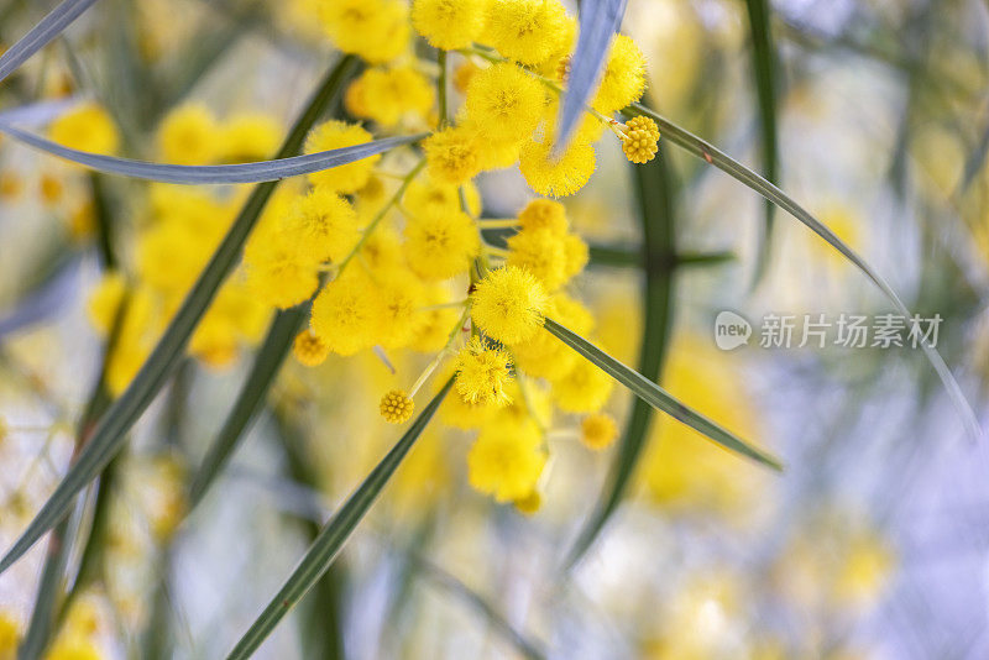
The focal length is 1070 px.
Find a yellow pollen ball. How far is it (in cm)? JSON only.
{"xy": [505, 103], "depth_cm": 15.3}
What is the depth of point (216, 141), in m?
0.237
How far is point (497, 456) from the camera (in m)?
0.180
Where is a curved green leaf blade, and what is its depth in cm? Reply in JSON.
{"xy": [649, 341], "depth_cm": 21.6}
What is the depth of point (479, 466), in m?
0.181
